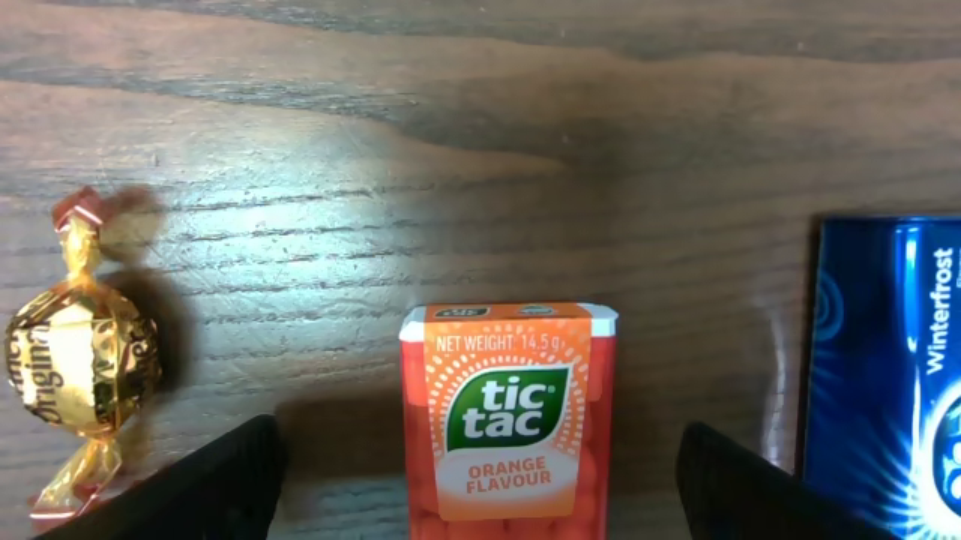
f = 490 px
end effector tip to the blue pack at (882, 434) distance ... 0.08 m
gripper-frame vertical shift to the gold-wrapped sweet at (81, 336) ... up: 0.03 m
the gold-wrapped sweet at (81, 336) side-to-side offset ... left: 0.07 m
